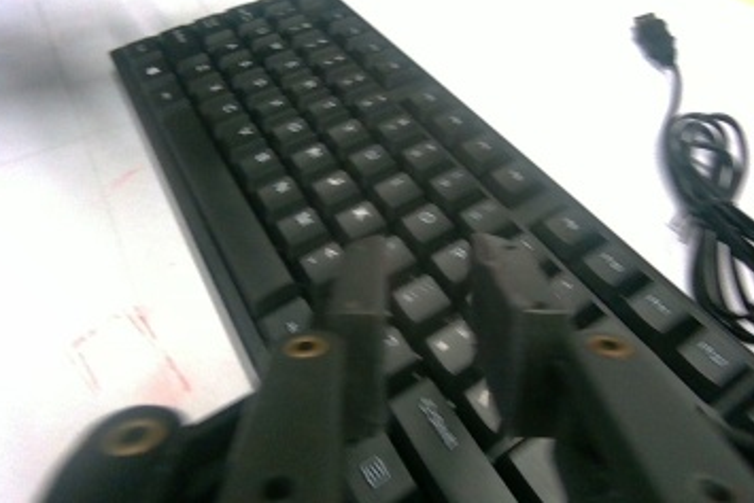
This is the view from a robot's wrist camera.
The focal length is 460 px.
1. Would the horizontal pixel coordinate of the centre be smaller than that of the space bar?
no
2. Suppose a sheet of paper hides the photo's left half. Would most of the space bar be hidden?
yes
